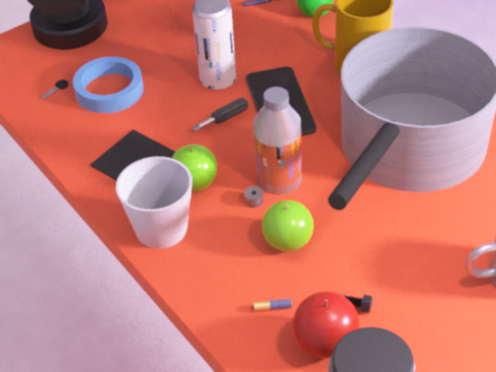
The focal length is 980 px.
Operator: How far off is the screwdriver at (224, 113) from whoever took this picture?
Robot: 1.36 metres.
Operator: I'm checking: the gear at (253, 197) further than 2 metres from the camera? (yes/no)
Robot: No.
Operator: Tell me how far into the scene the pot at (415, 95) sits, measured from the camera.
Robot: 1.39 metres.
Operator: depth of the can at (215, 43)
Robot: 1.36 metres.
